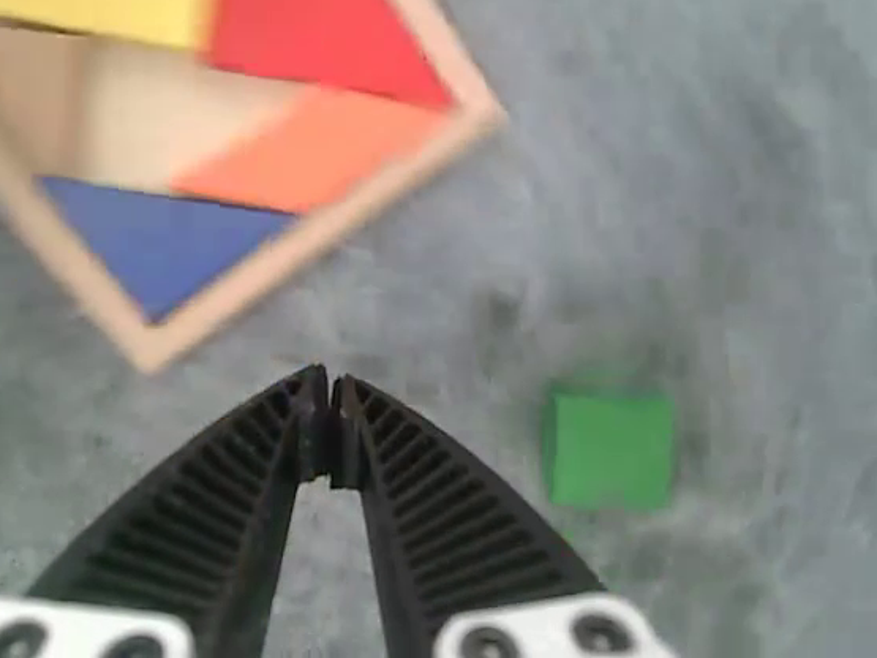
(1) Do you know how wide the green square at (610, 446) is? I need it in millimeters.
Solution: Looks like 40 millimeters.
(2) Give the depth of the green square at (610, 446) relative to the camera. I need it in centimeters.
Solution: It's roughly 21.5 centimeters from the lens.
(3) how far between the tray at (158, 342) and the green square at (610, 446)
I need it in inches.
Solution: It comes to 5.3 inches.
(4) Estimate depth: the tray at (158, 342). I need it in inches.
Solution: About 7.8 inches from the camera.
